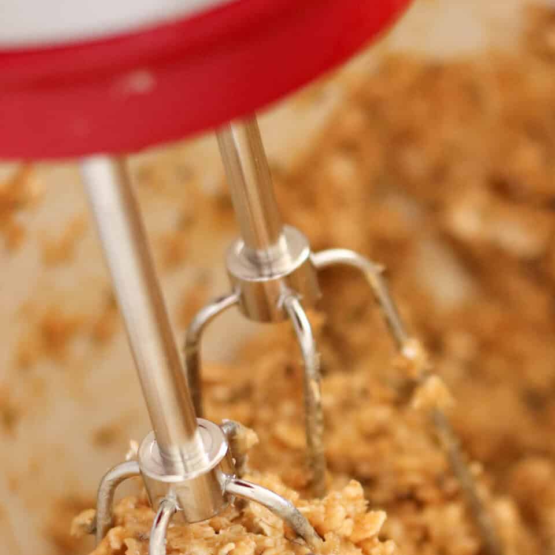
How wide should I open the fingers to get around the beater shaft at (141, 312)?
0.7 centimetres
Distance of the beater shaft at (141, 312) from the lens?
32.9 centimetres
